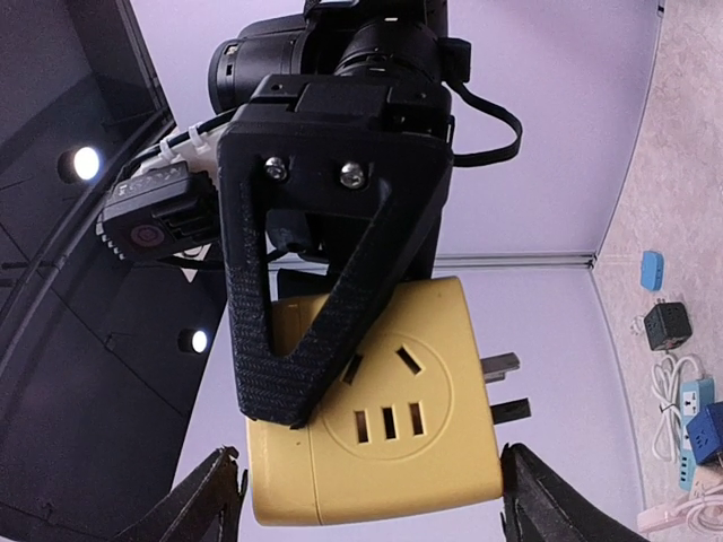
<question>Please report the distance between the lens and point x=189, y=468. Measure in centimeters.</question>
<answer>72.8 centimeters</answer>
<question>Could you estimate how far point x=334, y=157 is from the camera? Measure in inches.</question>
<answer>3.9 inches</answer>
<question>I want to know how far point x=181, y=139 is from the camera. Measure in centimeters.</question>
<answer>14.6 centimeters</answer>
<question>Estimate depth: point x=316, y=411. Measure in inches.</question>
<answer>3.5 inches</answer>
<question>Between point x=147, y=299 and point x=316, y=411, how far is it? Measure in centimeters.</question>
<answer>367.5 centimeters</answer>
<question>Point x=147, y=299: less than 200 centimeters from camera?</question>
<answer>Nope</answer>
